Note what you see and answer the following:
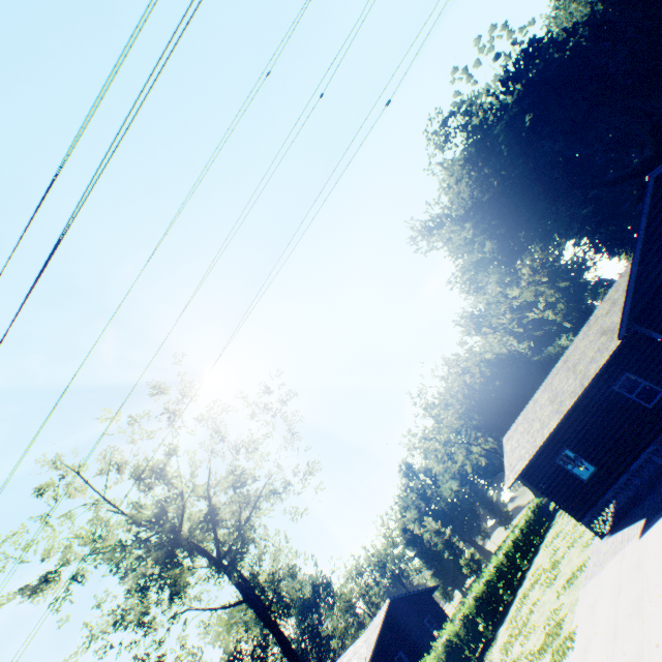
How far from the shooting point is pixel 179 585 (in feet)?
69.6

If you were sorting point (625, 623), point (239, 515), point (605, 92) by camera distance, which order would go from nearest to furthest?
point (625, 623) < point (239, 515) < point (605, 92)

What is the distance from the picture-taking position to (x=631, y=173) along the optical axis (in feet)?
117

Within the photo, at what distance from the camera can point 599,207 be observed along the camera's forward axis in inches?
1460

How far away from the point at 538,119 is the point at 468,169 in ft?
27.7

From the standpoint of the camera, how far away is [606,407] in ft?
56.2

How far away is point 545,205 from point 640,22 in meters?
17.6

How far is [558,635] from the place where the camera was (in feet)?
43.6

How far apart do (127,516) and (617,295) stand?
30997 mm

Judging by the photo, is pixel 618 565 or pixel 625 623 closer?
pixel 625 623

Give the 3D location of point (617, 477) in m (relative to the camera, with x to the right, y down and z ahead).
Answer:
(14.50, 7.42, 16.78)

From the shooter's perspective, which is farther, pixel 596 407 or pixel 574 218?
pixel 574 218

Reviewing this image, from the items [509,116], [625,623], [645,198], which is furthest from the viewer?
[509,116]

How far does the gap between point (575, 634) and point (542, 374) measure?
117 ft

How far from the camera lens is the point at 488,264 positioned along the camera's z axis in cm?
4328

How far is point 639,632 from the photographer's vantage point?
8.78 meters

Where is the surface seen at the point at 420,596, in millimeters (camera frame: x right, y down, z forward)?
(8996, 26677, 33281)

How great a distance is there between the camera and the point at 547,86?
30953mm

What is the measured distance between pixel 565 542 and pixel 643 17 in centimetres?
4525

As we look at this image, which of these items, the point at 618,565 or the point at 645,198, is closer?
the point at 645,198

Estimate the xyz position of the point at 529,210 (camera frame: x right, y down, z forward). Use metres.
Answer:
(23.15, -14.08, 38.69)

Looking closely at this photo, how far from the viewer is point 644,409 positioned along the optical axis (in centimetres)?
1614

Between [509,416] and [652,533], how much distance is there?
31.4 m
